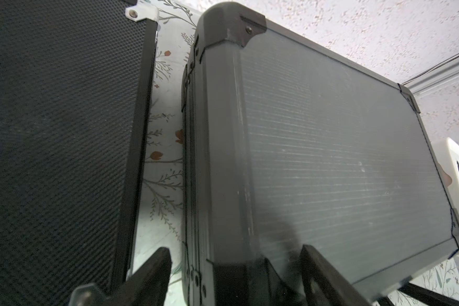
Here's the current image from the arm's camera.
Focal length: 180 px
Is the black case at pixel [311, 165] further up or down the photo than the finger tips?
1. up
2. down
1. up
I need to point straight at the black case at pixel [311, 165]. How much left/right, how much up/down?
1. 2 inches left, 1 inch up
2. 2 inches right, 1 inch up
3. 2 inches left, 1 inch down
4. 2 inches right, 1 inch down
2. 2 inches right, 1 inch up
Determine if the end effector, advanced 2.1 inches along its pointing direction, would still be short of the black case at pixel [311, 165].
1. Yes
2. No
2. No
